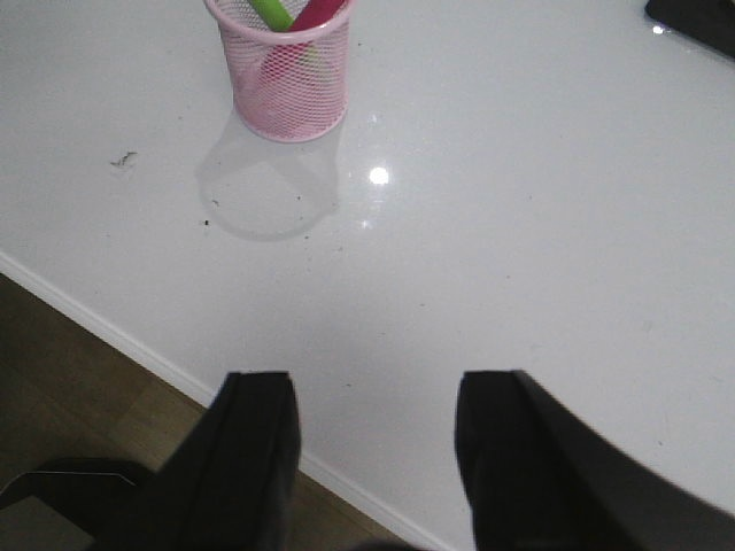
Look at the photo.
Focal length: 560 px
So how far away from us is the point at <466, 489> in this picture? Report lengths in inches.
Approximately 4.2 inches.
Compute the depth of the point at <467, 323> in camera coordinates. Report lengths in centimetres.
Approximately 34.9 centimetres.
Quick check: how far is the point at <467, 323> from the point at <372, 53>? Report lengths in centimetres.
About 22.2 centimetres, straight-line.
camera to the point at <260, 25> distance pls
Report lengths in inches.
Depth: 14.5 inches.
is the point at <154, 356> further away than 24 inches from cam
no
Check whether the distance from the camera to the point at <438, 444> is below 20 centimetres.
no
